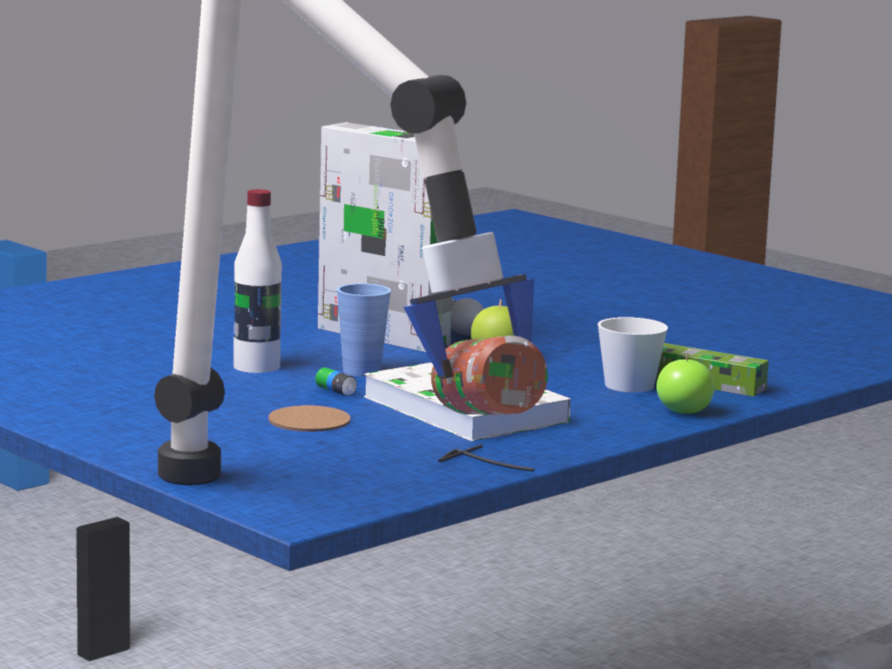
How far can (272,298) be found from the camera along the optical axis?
9.388 feet

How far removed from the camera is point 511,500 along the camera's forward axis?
8.113 ft

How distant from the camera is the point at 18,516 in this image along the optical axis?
5.060 metres

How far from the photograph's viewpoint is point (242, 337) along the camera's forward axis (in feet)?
9.421

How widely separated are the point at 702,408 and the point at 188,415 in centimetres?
68.5

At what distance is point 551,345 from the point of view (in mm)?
3063

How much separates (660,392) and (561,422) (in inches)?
5.38

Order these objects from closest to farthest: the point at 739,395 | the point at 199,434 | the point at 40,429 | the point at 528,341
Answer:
the point at 528,341 → the point at 199,434 → the point at 40,429 → the point at 739,395

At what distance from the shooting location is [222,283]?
3359 millimetres

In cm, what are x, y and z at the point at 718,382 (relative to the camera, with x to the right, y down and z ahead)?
(34.8, 6.2, 286.3)

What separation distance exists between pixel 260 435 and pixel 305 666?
5.731 feet

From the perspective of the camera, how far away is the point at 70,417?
8.715 ft

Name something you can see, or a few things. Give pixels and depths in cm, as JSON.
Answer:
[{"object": "coaster", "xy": [309, 418], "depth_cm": 267.1}, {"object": "bottle", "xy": [258, 291], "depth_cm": 285.1}]

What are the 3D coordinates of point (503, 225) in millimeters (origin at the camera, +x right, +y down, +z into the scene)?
(100, -188, 3855)

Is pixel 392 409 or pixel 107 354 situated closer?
pixel 392 409

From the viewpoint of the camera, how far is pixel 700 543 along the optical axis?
16.529 ft

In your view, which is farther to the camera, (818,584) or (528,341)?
(818,584)

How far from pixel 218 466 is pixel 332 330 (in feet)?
2.227
